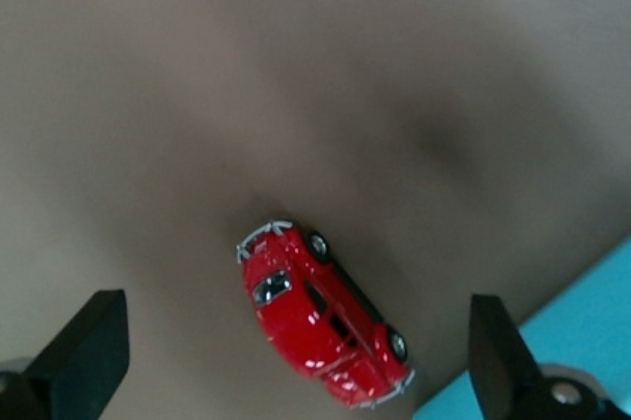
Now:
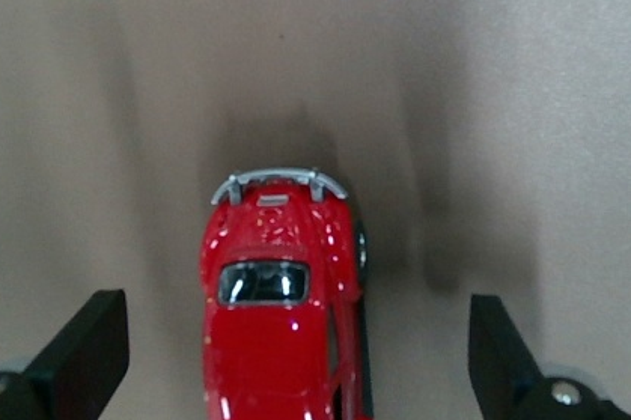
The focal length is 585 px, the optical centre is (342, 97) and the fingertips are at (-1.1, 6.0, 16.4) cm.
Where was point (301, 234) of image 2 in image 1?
[278, 255]
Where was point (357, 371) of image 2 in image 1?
[345, 299]
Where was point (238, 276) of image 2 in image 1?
[265, 289]
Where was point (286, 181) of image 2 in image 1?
[262, 234]
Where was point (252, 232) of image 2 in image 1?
[255, 267]
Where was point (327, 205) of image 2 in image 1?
[285, 234]
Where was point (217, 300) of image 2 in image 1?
[260, 302]
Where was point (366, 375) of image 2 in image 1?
[360, 295]
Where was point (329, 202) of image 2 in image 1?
[285, 232]
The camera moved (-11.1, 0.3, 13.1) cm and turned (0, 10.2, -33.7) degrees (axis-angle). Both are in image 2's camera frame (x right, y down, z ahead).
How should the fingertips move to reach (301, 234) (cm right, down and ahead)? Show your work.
Match in image 1: (278, 255)
Lens distortion: small
With the camera's turn undone = (278, 255) rotated by (0, -10.2, 33.7) degrees = (93, 167)
Disparity in x = 93 - 301 = -208 px
Pixels from centre = 93 - 342 = -249 px
Depth = (focal length * move right - pixels from centre * move ahead) / disparity = (585 * (-11.1) - (-249) * 13.1) / (-208) = (-6493.5 - (-3261.9)) / (-208) = -3231.6 / (-208) = 15.5 cm
Right of the camera = (x - centre x) * depth / focal length = (301 - 342) * 15.5 / 585 = -1.1 cm
Down from the camera = (y - centre y) * depth / focal length = (234 - 97) * 15.5 / 585 = 3.6 cm
From the fingertips = (right, down, depth) - fingertips = (-1.1, 3.6, 15.5) - (-1.1, 6.0, 16.4) = (0.0, -2.4, -0.9) cm
Would closing now pinch that exact spot? no
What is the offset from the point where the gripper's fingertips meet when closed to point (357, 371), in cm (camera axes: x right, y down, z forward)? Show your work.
Match in image 1: (345, 299)
Lens distortion: small
With the camera's turn undone = (345, 299) rotated by (0, -10.2, 33.7) degrees = (128, 242)
Disparity in x = 128 - 357 = -229 px
Pixels from centre = 128 - 342 = -214 px
Depth = (focal length * move right - pixels from centre * move ahead) / disparity = (585 * (-11.1) - (-214) * 13.1) / (-229) = (-6493.5 - (-2803.4)) / (-229) = -3690.1 / (-229) = 16.1 cm
Right of the camera = (x - centre x) * depth / focal length = (357 - 342) * 16.1 / 585 = 0.4 cm
Down from the camera = (y - centre y) * depth / focal length = (371 - 97) * 16.1 / 585 = 7.5 cm
From the fingertips = (right, down, depth) - fingertips = (0.4, 7.5, 16.1) - (-1.1, 6.0, 16.4) = (1.5, 1.5, -0.3) cm
Would closing now pinch that exact spot? maybe
